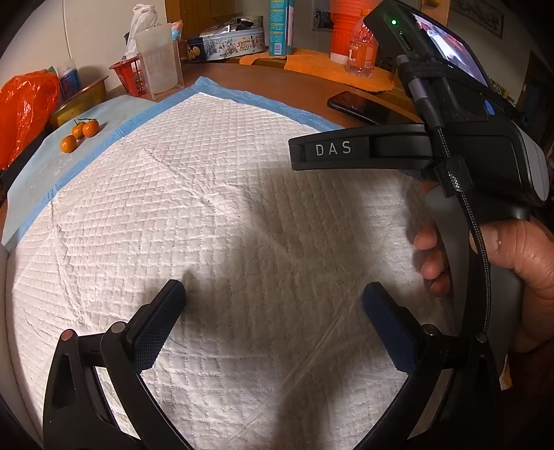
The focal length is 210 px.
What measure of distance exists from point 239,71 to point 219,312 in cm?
45.0

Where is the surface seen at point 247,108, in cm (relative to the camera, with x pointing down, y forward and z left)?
(-14.7, 23.7, 3.4)

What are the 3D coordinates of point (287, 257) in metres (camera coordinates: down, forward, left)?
(0.018, 0.123, -0.008)

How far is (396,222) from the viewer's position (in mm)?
138

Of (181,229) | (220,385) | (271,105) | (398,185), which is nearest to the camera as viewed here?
(220,385)

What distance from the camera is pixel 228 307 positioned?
0.106 m

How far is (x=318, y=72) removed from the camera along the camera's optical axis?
355mm

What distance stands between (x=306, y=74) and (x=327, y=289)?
1.320 ft

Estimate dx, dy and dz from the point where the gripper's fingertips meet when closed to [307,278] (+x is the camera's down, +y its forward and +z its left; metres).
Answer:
(-0.005, -0.015, -0.019)

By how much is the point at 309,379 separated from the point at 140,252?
0.128 meters

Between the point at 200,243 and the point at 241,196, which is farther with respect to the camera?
the point at 241,196

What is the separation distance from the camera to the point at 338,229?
13.5 centimetres

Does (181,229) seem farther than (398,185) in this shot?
No

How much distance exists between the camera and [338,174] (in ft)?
0.536

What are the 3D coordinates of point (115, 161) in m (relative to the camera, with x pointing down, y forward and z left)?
(-0.074, 0.186, 0.182)

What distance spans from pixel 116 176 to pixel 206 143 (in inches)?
4.05

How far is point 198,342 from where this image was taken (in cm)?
9.4

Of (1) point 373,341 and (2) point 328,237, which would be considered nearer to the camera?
(1) point 373,341

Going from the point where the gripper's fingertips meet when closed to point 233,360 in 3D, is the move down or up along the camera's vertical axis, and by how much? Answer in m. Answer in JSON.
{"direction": "down", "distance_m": 0.033}

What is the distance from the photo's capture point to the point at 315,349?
9.3 cm

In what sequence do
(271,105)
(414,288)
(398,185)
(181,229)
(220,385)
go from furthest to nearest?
(271,105) → (398,185) → (181,229) → (414,288) → (220,385)

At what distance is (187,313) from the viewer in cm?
10.3

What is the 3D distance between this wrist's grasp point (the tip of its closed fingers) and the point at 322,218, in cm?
5.2

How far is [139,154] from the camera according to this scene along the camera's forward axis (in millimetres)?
188

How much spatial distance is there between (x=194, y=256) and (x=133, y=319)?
5.9 cm

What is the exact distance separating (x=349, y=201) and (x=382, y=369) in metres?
0.114

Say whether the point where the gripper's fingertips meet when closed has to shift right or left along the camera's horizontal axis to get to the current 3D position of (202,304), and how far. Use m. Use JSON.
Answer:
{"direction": "left", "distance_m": 0.039}
